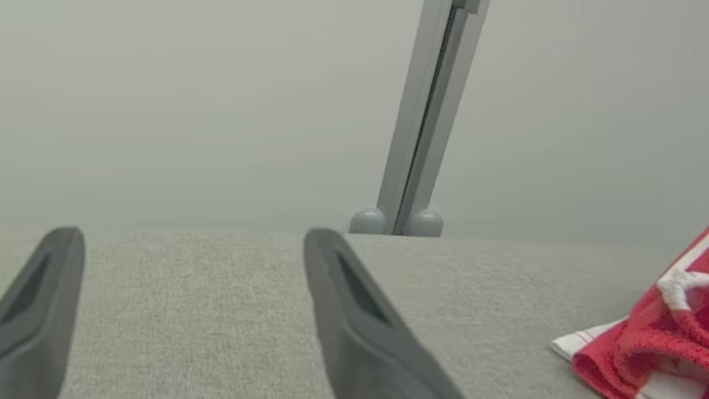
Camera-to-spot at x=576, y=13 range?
66.1 centimeters from the camera.
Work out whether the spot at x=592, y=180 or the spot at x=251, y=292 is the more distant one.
The spot at x=592, y=180 is further away.
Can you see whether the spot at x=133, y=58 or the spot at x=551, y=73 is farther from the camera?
I think the spot at x=551, y=73.
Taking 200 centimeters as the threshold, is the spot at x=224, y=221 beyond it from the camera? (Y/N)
N
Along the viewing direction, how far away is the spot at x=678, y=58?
Roughly 71.5 centimeters from the viewpoint.
